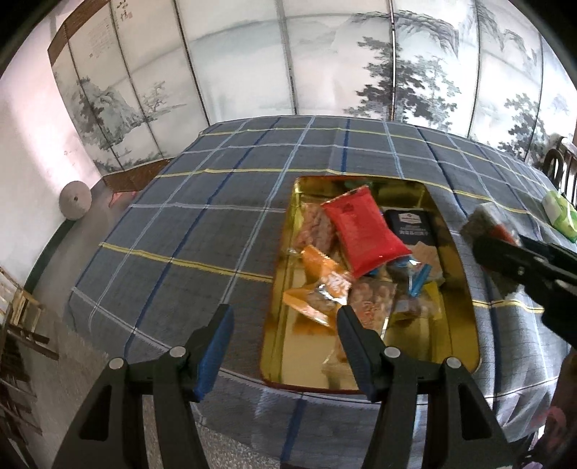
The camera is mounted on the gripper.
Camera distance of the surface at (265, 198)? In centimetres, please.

34.5 centimetres

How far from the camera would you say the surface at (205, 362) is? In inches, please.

2.8 inches

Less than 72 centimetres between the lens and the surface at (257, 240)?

Yes

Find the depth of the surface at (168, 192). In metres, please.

0.412 metres

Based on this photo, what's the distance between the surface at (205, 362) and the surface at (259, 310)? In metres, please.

0.156 metres

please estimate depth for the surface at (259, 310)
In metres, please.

0.227 metres

